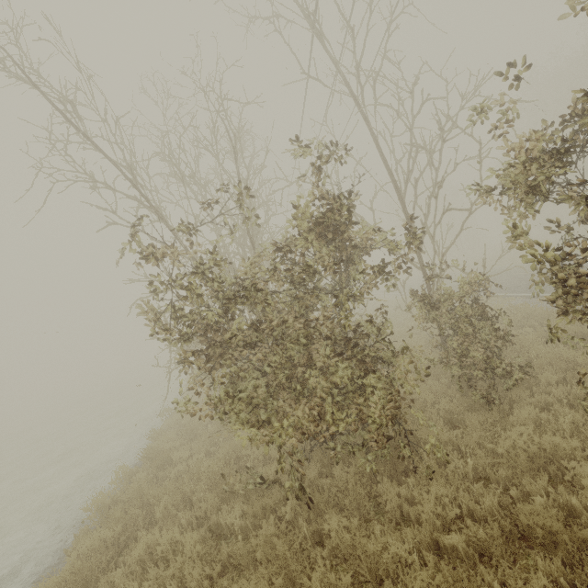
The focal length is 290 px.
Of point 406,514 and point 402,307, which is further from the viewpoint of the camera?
point 402,307

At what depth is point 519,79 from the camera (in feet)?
10.9

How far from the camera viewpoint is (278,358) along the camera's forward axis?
4.61 m

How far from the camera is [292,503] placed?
4945 millimetres

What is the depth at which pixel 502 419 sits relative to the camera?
5719 mm

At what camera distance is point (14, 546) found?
789 cm

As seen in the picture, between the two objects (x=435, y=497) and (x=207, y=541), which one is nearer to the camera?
(x=435, y=497)

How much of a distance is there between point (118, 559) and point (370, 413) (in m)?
5.49

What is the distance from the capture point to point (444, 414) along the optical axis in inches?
247

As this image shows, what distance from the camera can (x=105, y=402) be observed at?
80.6 feet

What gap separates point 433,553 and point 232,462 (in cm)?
436

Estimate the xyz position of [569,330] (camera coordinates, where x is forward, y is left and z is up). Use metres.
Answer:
(7.66, -7.17, -0.95)

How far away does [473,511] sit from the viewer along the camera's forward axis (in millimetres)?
3959

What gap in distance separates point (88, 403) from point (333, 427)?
100 feet

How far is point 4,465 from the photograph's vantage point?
16.6 meters

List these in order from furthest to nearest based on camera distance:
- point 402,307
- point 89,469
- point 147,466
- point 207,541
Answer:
point 402,307, point 89,469, point 147,466, point 207,541

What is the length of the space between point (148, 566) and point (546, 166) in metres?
8.34

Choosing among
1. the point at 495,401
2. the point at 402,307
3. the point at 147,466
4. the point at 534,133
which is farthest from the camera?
the point at 402,307

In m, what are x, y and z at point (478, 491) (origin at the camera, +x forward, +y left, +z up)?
(4.16, -2.61, -2.79)

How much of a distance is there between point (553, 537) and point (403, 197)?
726 centimetres

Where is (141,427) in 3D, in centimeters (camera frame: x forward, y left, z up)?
(1436, 743, -653)

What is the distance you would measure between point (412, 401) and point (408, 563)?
2.24m
